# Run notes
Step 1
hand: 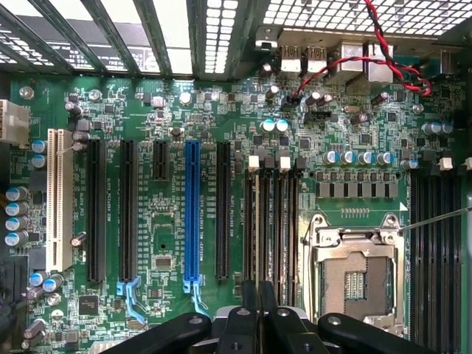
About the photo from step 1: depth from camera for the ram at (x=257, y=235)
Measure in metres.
Around 0.19 m.
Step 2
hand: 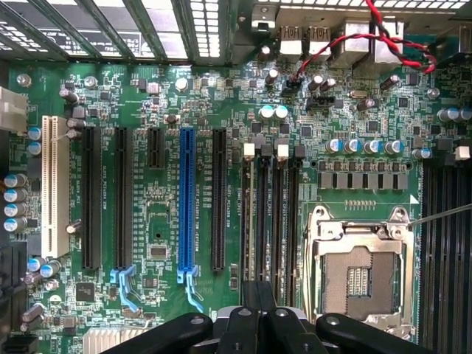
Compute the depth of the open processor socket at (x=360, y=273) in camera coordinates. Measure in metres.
Around 0.20 m.
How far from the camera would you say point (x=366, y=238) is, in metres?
Around 0.19 m.
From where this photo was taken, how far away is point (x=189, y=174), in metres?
Around 0.18 m.
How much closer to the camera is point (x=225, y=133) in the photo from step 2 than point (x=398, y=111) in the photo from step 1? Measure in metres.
0.03 m.
